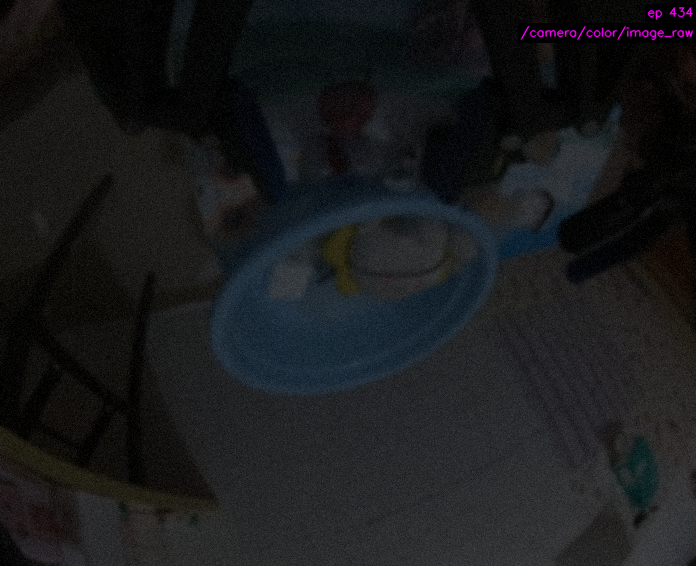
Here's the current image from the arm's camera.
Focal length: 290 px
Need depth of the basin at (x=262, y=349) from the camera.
270 millimetres
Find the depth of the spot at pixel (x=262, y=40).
131 millimetres
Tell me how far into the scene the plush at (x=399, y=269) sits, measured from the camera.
210 millimetres
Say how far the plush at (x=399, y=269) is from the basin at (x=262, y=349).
154 millimetres
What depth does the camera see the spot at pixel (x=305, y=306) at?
301 millimetres
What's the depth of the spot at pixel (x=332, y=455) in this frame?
610 millimetres
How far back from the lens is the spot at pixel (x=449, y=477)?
566 millimetres
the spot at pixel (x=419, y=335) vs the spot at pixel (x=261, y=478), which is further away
the spot at pixel (x=261, y=478)
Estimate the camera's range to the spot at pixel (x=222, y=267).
263 millimetres
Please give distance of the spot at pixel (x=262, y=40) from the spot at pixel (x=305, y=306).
246 millimetres
